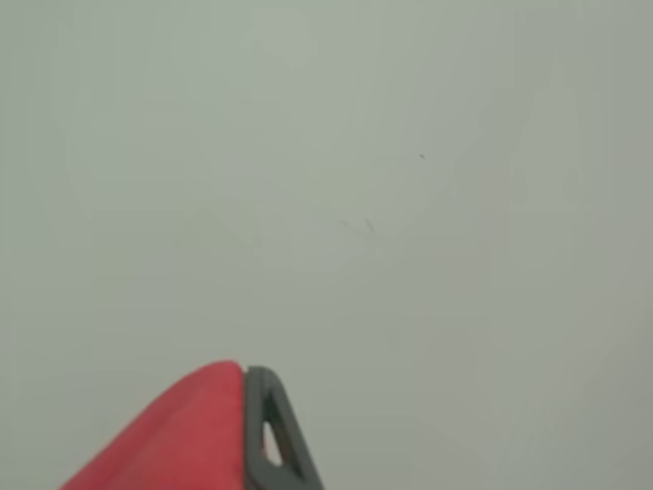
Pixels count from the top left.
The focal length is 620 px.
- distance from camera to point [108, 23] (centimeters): 58.8
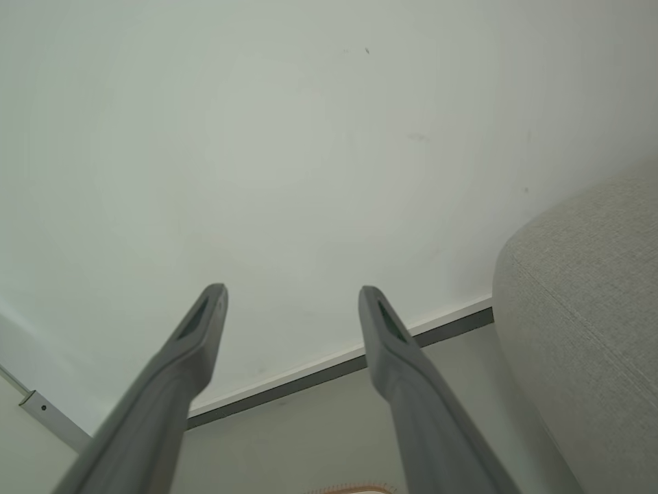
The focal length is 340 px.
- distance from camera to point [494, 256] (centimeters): 69.6
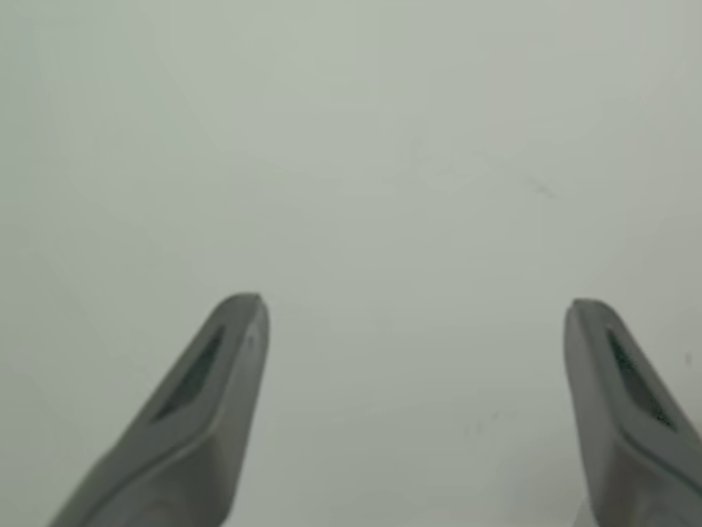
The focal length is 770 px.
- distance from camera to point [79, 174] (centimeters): 67.0
